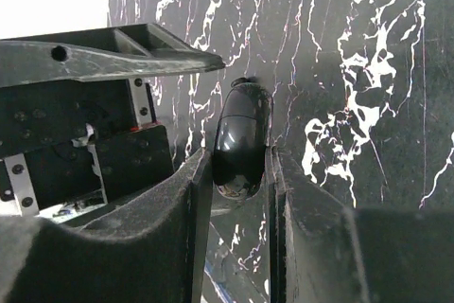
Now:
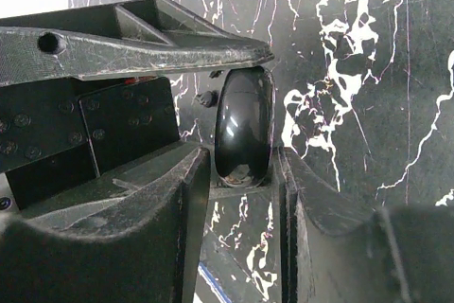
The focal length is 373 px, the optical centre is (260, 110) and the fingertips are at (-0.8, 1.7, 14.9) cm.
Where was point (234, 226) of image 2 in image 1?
[253, 249]
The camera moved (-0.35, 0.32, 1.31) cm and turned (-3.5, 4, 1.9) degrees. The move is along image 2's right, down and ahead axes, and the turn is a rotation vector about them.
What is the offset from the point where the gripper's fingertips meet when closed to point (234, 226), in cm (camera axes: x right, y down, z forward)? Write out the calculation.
Match in image 1: (253, 249)
Lens distortion: small
Corrected for the turn = (253, 249) rotated by (3.5, -4, -1.9) degrees = (231, 225)
Shift in x = 231 - 234 = -3 px, too small to triangulate
Depth ≈ 38.4 cm
Right of the camera = (x - centre x) * depth / focal length = (234 - 260) * 38.4 / 373 = -2.7 cm
Down from the camera = (y - centre y) * depth / focal length = (226 - 110) * 38.4 / 373 = 11.9 cm
Offset = (right, down, depth) - fingertips = (-2.7, 11.9, 38.4) - (-0.8, 1.7, 14.9) = (-1.9, 10.2, 23.5) cm
If I closed now, would that point be between the fingertips? no
